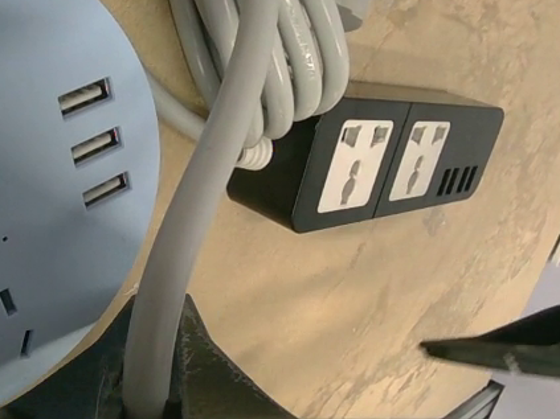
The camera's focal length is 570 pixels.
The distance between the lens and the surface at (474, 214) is 42.8 cm.
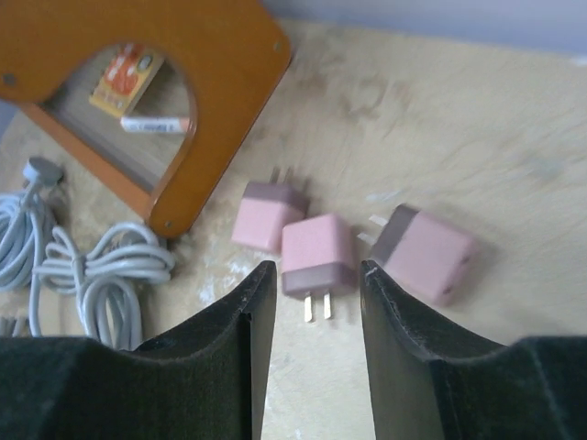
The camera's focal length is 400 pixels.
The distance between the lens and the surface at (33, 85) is 22.6 cm.
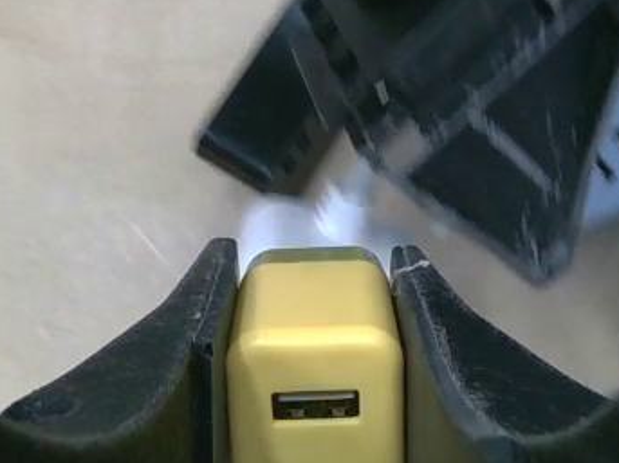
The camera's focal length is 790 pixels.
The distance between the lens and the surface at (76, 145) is 34.0 cm.
